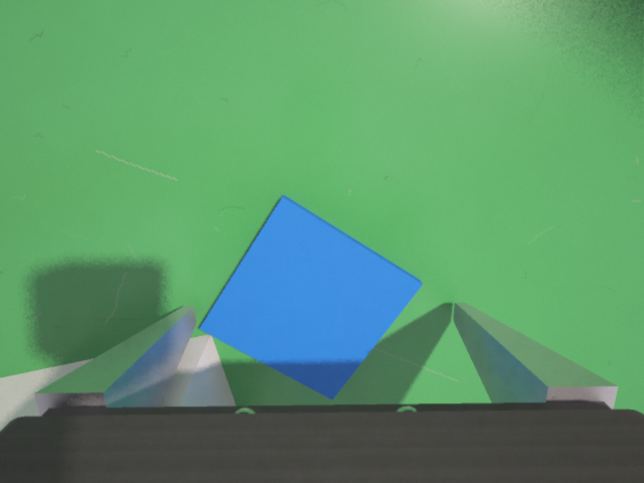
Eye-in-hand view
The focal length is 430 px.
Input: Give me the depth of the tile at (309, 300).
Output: 15.9 cm
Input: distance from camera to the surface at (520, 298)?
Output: 16.5 cm
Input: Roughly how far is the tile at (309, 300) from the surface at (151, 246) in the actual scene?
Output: 6.1 cm
